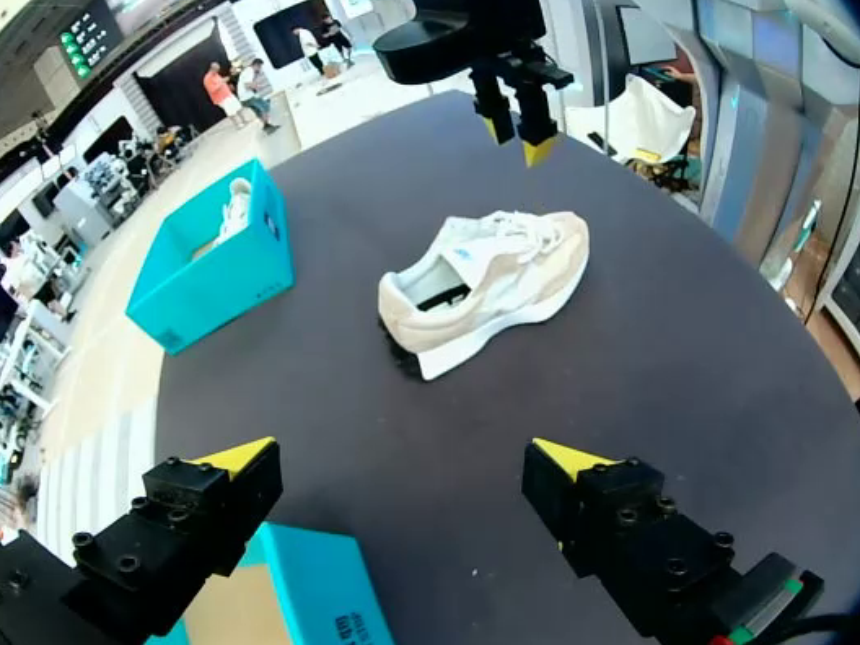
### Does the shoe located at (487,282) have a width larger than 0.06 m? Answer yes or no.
Yes.

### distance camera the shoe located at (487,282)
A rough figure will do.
Around 33 cm.

